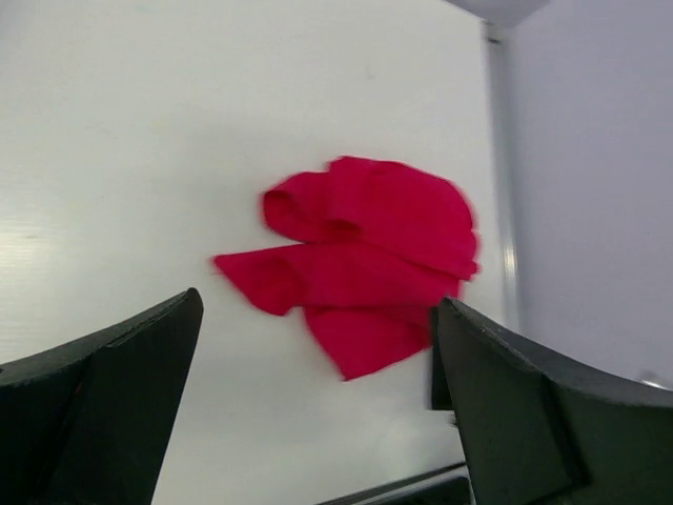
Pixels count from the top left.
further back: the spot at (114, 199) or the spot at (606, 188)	spot at (606, 188)
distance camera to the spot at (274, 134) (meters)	0.471
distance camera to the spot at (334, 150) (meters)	0.509
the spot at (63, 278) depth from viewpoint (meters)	0.355
